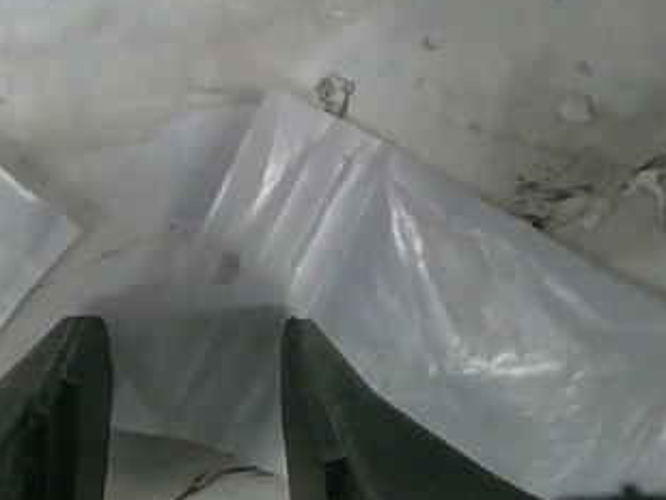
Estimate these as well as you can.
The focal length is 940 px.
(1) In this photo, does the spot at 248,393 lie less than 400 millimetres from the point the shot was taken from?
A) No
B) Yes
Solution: B
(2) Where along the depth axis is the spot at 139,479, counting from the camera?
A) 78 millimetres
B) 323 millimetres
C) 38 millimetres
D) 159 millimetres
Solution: D
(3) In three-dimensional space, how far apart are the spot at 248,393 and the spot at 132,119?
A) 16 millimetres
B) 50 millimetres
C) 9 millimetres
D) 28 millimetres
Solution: B
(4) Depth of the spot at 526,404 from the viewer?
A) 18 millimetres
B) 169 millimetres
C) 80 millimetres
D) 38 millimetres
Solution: B
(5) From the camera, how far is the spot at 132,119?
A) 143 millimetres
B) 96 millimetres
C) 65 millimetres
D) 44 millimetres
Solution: A
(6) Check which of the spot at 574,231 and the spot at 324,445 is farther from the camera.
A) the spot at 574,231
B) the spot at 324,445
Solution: A
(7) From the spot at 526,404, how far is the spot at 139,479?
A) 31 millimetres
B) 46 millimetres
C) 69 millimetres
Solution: C
